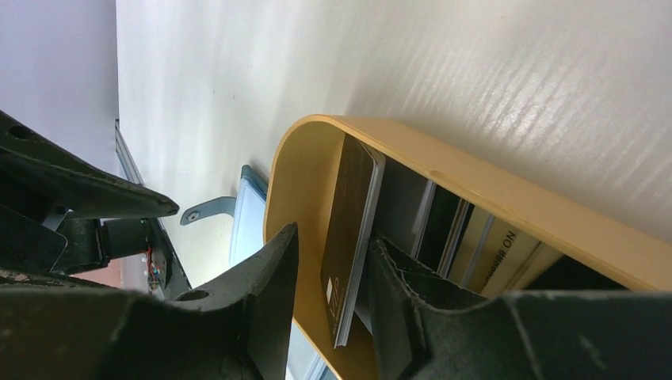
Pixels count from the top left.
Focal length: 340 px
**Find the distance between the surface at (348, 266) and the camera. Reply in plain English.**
5.6 inches.

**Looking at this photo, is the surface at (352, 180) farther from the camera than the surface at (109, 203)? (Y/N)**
N

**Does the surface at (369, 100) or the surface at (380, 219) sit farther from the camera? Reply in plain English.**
The surface at (369, 100) is the farther one.

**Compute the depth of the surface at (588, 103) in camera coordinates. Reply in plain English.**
I'd say 4.0 inches.

